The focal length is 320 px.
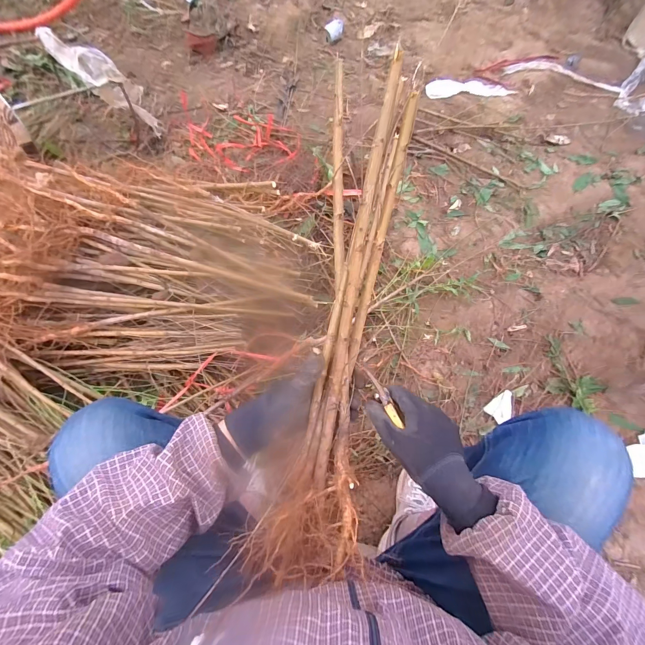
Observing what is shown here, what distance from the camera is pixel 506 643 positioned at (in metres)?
0.279

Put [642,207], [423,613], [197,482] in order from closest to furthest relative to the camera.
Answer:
[423,613], [197,482], [642,207]

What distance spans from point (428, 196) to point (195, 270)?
0.794 meters

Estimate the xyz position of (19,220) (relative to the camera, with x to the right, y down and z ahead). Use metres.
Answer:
(-0.651, -0.219, 0.685)

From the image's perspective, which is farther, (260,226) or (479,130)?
(479,130)

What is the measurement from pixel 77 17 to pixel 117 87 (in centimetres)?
96.7

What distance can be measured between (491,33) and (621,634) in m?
1.869

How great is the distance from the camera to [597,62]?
126.5 cm

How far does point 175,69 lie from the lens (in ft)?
4.339

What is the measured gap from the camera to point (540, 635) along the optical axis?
0.277 metres

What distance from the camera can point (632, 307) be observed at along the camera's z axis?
85.2 centimetres

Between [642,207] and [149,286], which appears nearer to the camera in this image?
[149,286]

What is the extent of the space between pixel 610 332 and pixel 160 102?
1713mm

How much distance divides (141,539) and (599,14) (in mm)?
2262

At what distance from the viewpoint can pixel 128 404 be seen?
1.395ft

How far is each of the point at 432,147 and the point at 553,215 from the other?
457 mm

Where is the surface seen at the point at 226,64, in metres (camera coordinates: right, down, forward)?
(-0.399, -1.068, 1.320)

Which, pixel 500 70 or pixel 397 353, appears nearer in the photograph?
pixel 397 353

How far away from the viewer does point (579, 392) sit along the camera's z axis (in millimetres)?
794

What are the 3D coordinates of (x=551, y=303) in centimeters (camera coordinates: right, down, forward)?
(65.9, -5.5, 91.9)

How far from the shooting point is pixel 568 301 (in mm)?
910

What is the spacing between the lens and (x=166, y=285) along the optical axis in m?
0.752

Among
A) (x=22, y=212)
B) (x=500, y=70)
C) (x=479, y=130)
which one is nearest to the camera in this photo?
(x=22, y=212)
